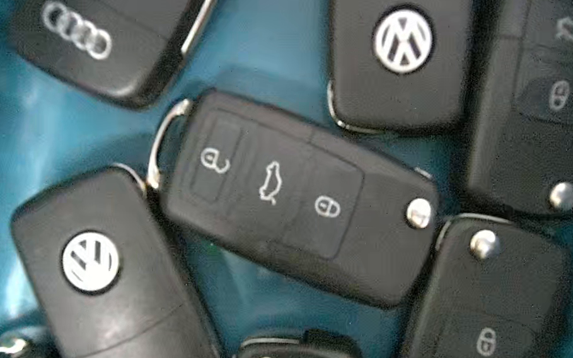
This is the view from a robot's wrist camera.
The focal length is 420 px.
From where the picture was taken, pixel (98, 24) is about 9 cm away.
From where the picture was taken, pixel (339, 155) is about 9 cm away.
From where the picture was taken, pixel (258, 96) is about 10 cm away.
